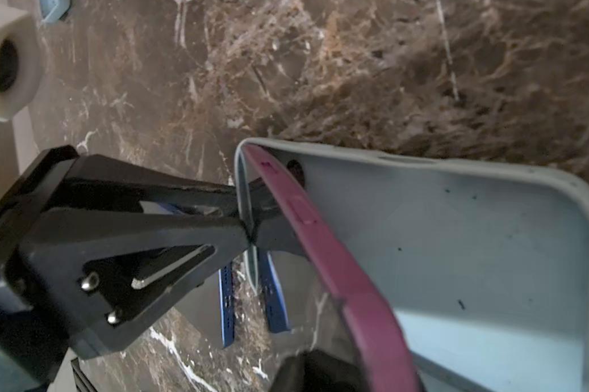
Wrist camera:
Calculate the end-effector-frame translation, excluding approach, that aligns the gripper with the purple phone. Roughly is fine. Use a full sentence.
Lining up the fingers on the purple phone means moving them 1 cm right and 3 cm up.

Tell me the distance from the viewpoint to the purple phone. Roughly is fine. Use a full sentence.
The purple phone appears at a camera distance of 7 cm.

